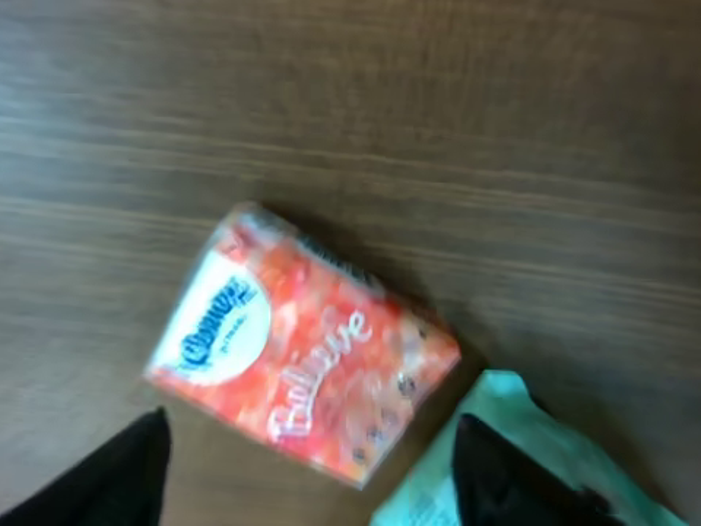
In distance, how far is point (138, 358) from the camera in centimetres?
15.1

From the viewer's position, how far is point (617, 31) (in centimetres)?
13.3

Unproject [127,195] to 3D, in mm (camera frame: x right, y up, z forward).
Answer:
(-67, 20, 136)

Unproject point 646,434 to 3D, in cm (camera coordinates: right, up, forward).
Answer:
(10.0, -5.8, 16.8)

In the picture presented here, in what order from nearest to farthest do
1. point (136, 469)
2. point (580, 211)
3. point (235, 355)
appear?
point (136, 469), point (235, 355), point (580, 211)

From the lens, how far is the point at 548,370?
159 mm

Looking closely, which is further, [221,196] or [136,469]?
[221,196]

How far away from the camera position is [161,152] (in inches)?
5.27

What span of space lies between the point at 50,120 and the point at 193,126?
0.04m

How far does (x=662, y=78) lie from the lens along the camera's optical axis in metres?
0.14

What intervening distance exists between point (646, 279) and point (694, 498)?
0.09 metres

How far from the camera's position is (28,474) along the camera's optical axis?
0.16 m

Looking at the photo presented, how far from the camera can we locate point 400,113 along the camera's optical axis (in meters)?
0.14

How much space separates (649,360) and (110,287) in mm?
174

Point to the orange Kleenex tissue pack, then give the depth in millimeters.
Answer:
(285, 351), 125 millimeters

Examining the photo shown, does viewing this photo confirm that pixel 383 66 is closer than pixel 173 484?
Yes

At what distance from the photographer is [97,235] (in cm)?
13.9

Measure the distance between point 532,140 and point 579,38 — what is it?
0.03 metres
